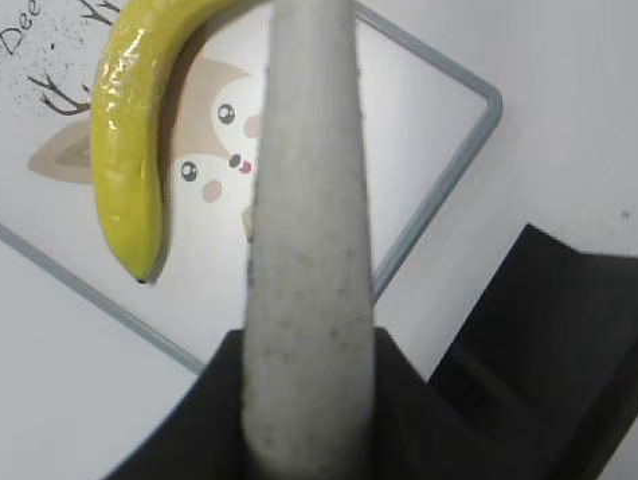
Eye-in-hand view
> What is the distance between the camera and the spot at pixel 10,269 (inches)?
15.5
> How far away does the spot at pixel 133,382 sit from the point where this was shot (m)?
0.386
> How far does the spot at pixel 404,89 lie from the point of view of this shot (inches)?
14.1
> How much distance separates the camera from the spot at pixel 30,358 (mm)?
393
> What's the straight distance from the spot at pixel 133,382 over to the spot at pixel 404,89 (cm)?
22.8
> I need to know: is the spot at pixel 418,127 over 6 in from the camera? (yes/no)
yes
